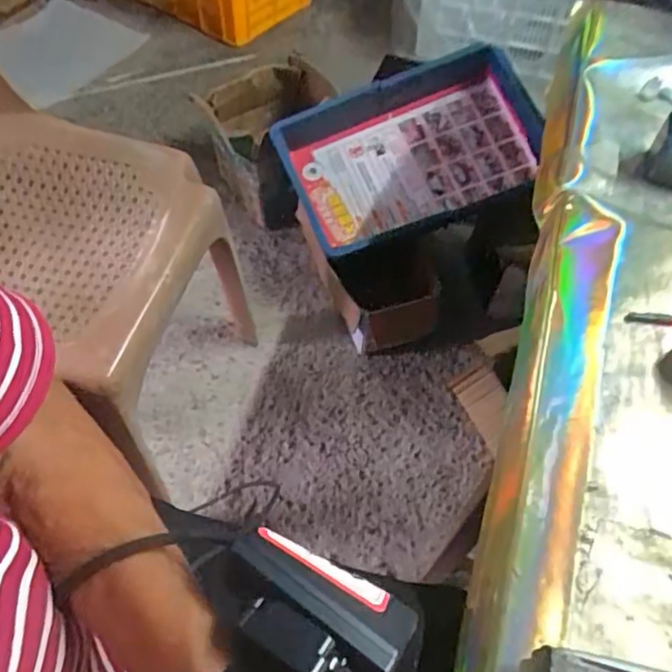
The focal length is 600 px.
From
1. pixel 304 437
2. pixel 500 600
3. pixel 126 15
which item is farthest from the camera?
pixel 126 15

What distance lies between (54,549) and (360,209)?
0.849m

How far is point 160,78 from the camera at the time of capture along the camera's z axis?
1.335 m

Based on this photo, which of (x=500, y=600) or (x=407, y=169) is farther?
(x=407, y=169)

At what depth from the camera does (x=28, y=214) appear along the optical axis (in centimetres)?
71.2

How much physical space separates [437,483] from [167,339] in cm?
52.1

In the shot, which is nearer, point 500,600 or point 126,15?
point 500,600

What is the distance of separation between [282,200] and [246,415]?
0.396 m

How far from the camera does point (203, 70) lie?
4.316 ft

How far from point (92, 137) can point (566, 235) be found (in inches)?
21.97

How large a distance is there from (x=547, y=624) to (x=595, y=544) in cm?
5.8

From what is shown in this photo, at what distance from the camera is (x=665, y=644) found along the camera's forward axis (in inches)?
13.41

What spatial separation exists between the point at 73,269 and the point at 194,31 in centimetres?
101.2

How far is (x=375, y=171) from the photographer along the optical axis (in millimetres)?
1057

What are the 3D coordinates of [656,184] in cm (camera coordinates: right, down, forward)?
(30.4, -14.4, 56.5)

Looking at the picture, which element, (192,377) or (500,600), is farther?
(192,377)

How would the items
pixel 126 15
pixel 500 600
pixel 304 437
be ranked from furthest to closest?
pixel 126 15
pixel 304 437
pixel 500 600

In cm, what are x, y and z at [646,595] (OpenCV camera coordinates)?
(18.5, 15.5, 35.6)

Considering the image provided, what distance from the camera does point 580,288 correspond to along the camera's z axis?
492 mm

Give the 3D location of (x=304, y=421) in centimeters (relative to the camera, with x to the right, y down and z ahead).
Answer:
(-5.2, 14.1, 98.4)

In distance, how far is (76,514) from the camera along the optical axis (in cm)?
24.0

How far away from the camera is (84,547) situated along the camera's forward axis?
23.9 cm

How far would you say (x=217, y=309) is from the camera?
42.29 inches
